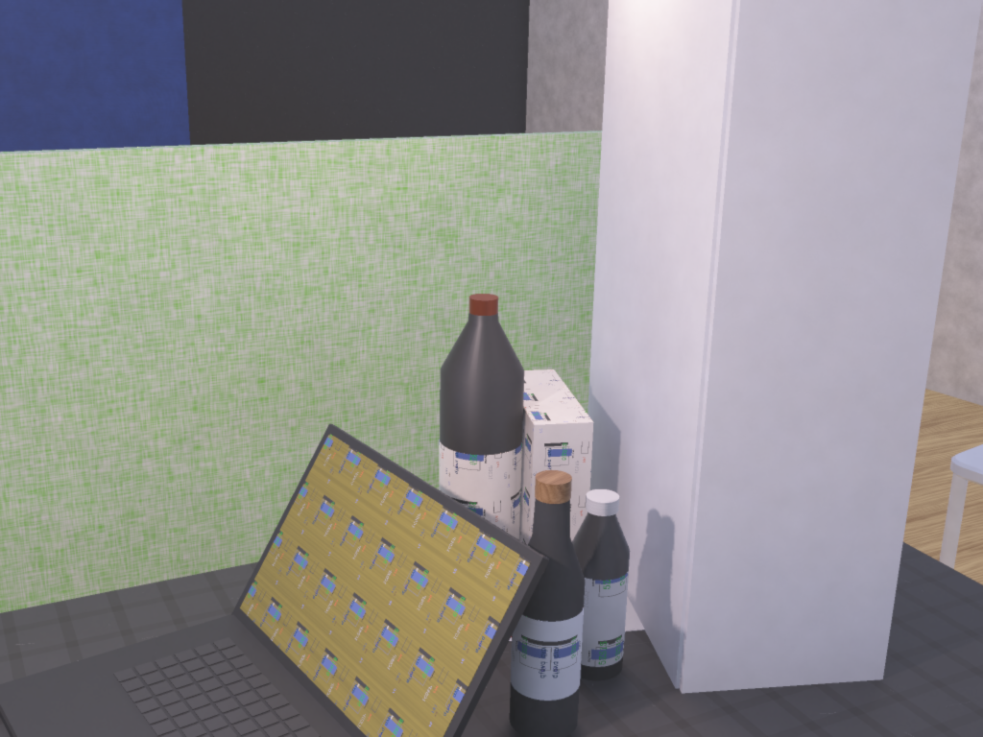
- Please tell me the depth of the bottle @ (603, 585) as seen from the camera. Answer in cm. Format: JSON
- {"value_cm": 103.5}
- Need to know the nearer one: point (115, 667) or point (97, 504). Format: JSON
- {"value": "point (115, 667)"}
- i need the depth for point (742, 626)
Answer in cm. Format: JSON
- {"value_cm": 103.6}
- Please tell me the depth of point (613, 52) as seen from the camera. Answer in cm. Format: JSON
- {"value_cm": 121.7}
